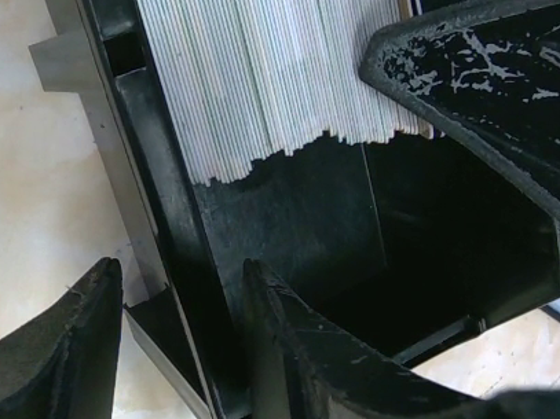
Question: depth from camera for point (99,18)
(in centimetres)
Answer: 10.5 cm

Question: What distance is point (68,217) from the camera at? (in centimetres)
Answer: 18.5 cm

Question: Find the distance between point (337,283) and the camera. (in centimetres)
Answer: 24.4 cm

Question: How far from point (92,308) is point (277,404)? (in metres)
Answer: 0.035 m

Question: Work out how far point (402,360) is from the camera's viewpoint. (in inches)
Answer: 8.3 in

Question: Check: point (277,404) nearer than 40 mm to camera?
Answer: No

